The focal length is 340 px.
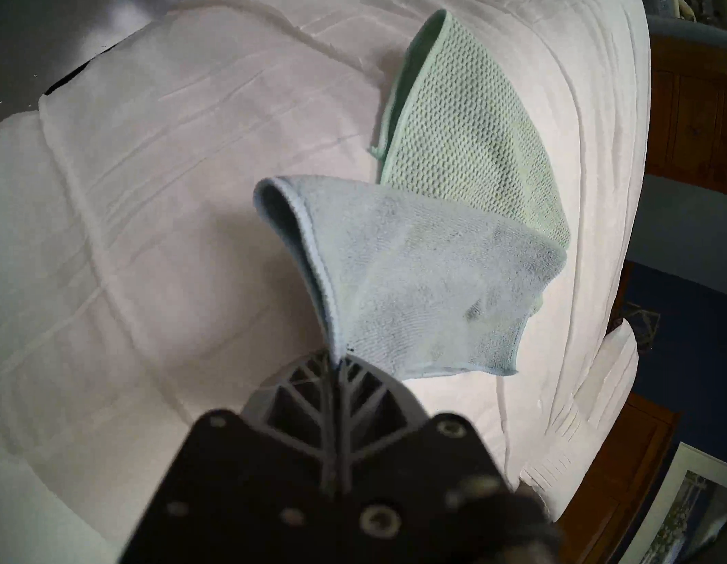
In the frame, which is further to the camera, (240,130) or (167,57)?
(167,57)

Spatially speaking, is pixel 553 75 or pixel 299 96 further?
pixel 553 75

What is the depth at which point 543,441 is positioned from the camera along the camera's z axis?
40.87 inches

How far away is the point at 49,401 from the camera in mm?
125

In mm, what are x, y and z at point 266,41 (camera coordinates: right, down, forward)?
(-75, -193, 238)

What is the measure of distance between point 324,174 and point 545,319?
0.40 meters

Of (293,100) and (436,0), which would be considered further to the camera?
(436,0)

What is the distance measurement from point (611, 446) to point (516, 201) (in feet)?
6.80

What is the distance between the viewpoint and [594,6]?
34.8cm

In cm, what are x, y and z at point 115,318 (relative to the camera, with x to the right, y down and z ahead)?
(-11.8, 1.9, 14.2)

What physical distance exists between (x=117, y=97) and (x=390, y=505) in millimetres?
294

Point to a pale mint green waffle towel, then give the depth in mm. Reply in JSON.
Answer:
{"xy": [467, 133], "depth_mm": 230}

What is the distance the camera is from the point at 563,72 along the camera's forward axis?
0.31 metres

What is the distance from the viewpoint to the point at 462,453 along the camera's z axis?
6.7cm

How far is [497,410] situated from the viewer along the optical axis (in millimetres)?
436

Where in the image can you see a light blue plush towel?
(428,280)

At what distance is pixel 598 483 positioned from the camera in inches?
60.82

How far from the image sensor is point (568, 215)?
0.39 metres

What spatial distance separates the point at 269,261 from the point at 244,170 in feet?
0.18
